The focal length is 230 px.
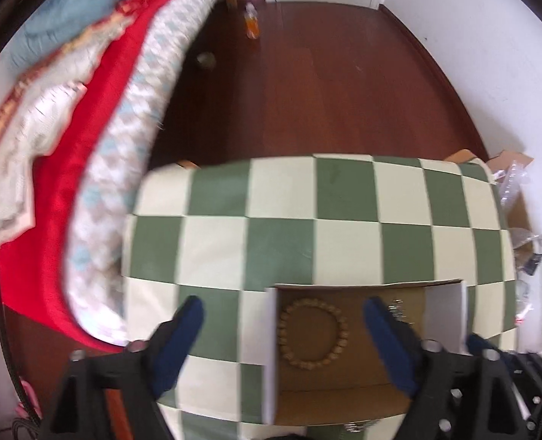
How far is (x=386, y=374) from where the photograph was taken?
191 millimetres

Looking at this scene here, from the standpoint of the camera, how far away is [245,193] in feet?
0.86

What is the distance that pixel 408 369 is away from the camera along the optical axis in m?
0.06

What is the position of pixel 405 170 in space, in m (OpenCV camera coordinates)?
(0.170, -0.066, 0.258)

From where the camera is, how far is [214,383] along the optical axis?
0.20 metres

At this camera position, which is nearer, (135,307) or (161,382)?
(161,382)

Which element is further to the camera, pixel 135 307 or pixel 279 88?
pixel 279 88

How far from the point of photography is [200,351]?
213mm

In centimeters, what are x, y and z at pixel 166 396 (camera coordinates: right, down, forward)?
(-12.8, 20.5, 19.6)

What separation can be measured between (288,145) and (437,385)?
0.80 m

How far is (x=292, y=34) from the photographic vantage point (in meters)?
1.03

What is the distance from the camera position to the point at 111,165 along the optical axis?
0.947 feet

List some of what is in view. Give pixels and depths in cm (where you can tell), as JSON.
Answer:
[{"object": "wooden bead bracelet", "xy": [312, 333]}, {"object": "bottle", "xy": [251, 21]}, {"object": "green-and-cream checkered table", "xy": [281, 212], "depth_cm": 25.2}, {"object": "open cardboard box", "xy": [357, 394], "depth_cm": 17.4}]

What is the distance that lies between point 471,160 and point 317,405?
0.45 m

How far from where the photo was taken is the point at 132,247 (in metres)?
0.25

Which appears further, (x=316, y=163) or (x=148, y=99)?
(x=148, y=99)

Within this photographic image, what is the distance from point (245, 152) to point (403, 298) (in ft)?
2.29

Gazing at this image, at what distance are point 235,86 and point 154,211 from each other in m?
0.86
